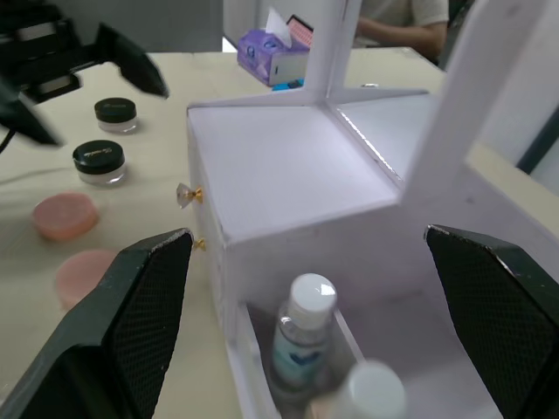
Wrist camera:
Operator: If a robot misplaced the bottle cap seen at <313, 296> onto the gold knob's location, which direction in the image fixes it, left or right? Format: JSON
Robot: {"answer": "right"}
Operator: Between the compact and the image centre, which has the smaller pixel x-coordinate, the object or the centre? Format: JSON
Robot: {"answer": "the object"}
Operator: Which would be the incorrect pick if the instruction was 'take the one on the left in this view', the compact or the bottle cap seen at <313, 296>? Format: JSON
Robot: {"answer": "the bottle cap"}
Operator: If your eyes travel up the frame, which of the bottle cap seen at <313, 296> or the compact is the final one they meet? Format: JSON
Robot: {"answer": "the compact"}
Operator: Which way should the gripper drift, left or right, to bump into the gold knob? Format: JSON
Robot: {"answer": "left"}
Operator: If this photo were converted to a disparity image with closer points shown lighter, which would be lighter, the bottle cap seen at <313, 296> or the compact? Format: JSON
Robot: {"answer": "the bottle cap"}
